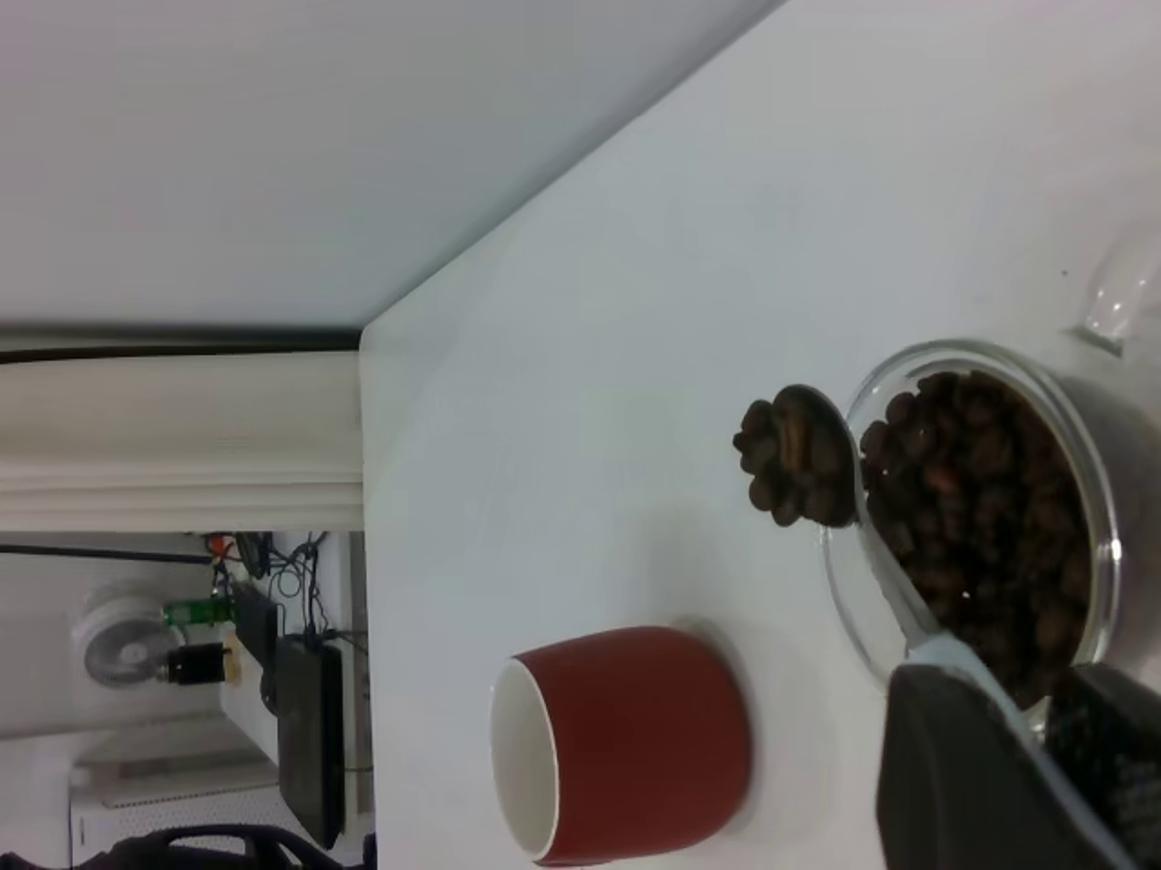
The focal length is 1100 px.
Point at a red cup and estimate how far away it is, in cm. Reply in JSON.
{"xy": [619, 725], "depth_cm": 42.1}
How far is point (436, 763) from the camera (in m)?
0.846
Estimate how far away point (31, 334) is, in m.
1.052
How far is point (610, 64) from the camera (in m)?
0.485
